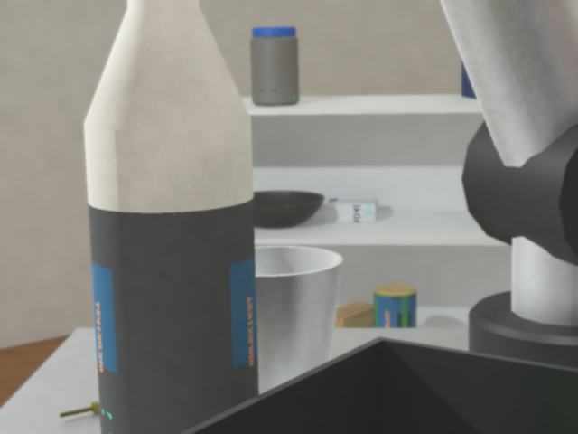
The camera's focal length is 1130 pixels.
In this image, which is closer: the spot at (485, 268) or the spot at (471, 14)? The spot at (471, 14)
In this image, which is closer: the bolt at (81, 410) or the spot at (345, 316)? The bolt at (81, 410)
In this image, which is closer: the spot at (452, 60) or the spot at (147, 278)? The spot at (147, 278)
In this image, which is closer: the spot at (502, 171) or the spot at (5, 380)? The spot at (502, 171)
distance from the spot at (502, 171) to the bolt at (81, 410)? 30 centimeters
how far apart the spot at (471, 14) and the spot at (345, 316) 134 centimeters
